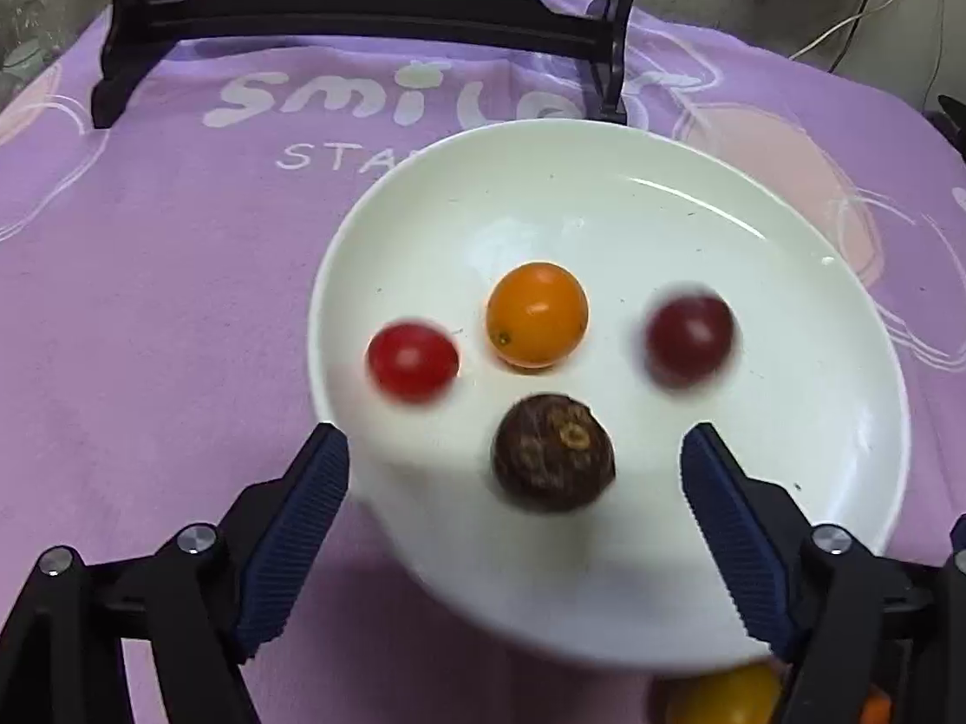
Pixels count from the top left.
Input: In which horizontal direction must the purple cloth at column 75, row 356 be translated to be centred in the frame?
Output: right
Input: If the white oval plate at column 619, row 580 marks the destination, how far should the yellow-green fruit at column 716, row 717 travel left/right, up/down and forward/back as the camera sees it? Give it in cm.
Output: left: 2.4 cm, then up: 2.8 cm, then forward: 4.8 cm
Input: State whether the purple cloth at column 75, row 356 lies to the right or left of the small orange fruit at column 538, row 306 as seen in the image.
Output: left
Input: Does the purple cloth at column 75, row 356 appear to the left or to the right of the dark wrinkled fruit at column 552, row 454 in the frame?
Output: left
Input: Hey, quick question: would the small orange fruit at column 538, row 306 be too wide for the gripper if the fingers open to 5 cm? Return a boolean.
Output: false
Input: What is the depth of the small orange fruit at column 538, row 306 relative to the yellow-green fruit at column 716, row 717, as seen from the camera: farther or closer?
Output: farther
